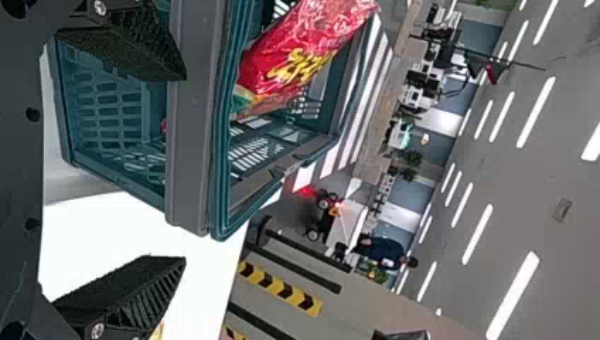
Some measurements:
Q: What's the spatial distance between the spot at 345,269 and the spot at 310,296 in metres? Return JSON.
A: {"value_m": 0.45}
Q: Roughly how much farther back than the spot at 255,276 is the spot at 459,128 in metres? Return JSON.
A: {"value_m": 10.60}
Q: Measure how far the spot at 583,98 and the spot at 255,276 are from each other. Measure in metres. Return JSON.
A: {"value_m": 4.50}
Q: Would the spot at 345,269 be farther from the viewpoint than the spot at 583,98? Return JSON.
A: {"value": false}
